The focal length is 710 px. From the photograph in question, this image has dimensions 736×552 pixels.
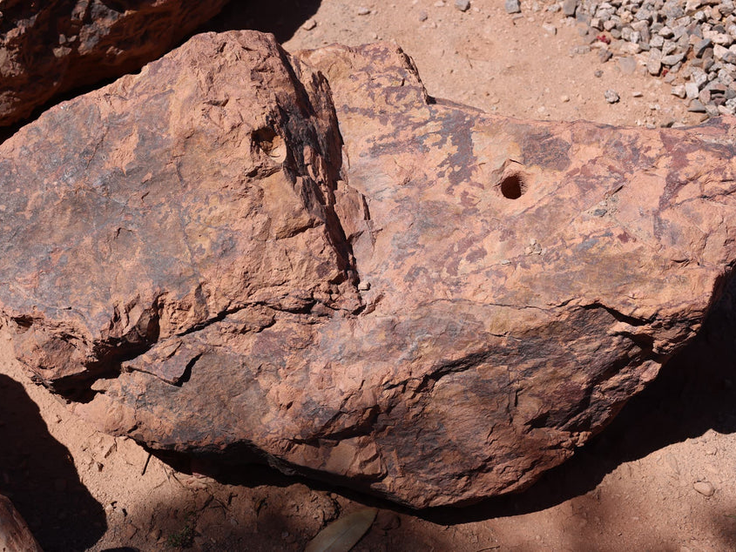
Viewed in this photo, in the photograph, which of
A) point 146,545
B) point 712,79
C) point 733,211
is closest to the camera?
point 733,211

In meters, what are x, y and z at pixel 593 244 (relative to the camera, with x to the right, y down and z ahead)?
(0.70, -0.10, 2.23)

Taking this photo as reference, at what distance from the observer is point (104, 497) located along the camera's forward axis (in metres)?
2.90

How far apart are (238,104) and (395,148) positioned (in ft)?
2.01

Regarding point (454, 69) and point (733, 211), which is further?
point (454, 69)

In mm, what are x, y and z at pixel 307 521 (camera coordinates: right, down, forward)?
(-234, 955, 2782)

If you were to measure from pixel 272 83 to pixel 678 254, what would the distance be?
4.71 ft

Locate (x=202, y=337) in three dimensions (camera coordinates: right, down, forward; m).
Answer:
(-0.54, 0.20, 2.33)

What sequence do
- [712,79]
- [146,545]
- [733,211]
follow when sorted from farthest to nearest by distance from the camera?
[712,79] > [146,545] > [733,211]

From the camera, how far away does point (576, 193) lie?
92.4 inches

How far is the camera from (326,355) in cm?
230

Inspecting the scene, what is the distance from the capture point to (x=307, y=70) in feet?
8.96

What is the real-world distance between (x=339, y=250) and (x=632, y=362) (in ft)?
3.42

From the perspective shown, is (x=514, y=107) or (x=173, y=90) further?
(x=514, y=107)

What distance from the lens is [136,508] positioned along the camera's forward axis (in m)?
2.85

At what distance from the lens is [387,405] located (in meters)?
2.31

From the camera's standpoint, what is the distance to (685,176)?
228 cm

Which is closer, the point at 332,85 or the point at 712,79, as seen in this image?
the point at 332,85

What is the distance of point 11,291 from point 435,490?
1623 mm

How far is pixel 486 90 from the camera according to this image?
419 cm

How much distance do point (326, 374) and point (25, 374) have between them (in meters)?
1.67

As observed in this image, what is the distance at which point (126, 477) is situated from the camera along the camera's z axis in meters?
2.94

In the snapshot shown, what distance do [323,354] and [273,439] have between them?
1.11ft
